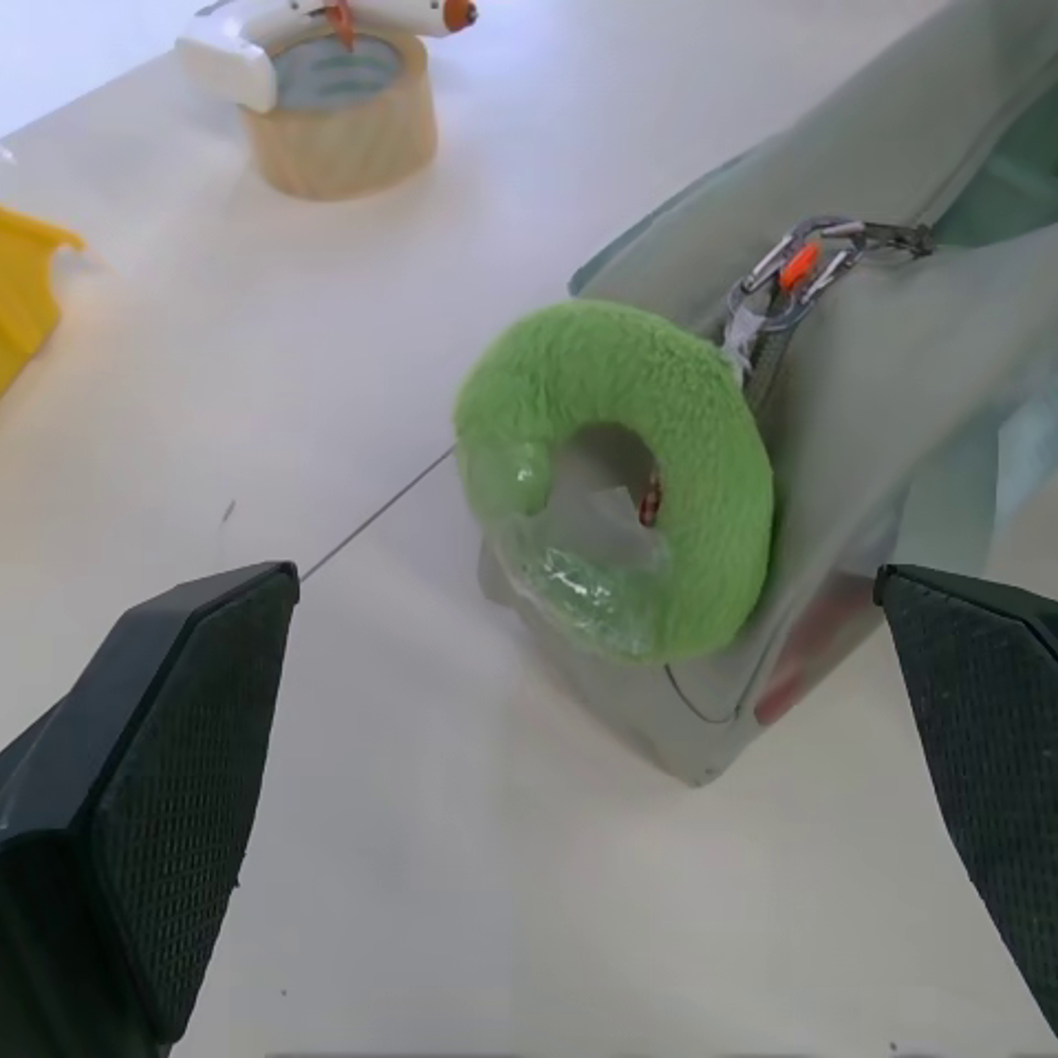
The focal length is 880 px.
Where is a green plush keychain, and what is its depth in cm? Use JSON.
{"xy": [583, 364], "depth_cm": 16.4}
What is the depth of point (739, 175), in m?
0.194
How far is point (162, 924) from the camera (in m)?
0.067
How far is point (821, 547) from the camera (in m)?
0.167
